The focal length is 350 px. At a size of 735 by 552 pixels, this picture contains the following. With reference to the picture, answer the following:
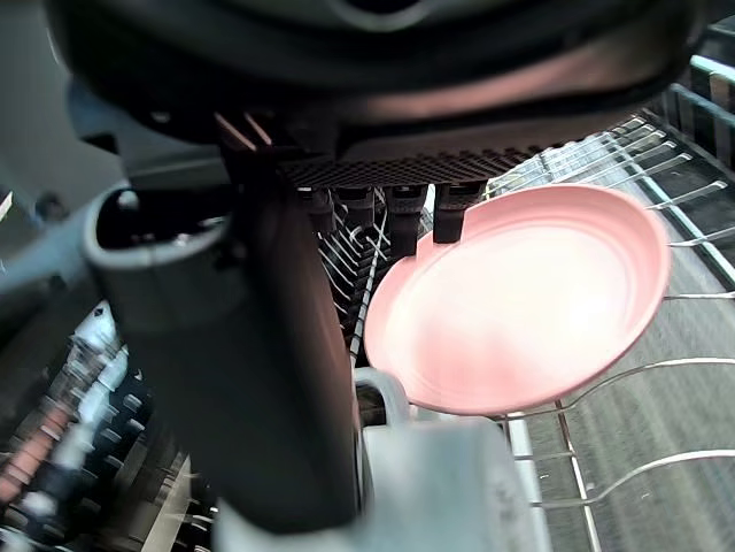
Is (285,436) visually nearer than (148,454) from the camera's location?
Yes

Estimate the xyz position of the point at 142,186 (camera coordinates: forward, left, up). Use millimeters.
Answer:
(49, 32, 13)

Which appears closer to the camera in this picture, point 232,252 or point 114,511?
point 232,252

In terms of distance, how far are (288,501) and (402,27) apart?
86mm

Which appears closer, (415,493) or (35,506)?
(415,493)

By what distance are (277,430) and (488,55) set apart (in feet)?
0.22

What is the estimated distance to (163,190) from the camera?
5.0 centimetres

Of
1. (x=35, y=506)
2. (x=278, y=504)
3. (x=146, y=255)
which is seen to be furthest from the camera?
(x=35, y=506)

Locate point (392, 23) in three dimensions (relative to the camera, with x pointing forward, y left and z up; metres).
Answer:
(0.041, -0.002, 0.030)

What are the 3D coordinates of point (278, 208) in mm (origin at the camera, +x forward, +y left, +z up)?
(59, 16, 12)

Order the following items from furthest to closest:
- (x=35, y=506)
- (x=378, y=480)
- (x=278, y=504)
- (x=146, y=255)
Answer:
(x=35, y=506) → (x=378, y=480) → (x=278, y=504) → (x=146, y=255)

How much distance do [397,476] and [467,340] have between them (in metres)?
0.16

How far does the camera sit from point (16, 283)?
0.465ft

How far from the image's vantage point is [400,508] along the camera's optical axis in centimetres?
9.6

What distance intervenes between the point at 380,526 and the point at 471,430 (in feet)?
0.15

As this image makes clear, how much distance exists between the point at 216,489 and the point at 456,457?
0.07m

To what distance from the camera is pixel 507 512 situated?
0.365 ft

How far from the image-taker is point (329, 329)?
72mm

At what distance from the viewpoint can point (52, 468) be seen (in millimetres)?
159

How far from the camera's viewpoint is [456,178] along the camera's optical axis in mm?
84

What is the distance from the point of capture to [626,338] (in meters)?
0.18

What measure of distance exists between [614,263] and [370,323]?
7.06 inches

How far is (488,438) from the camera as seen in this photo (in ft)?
0.41
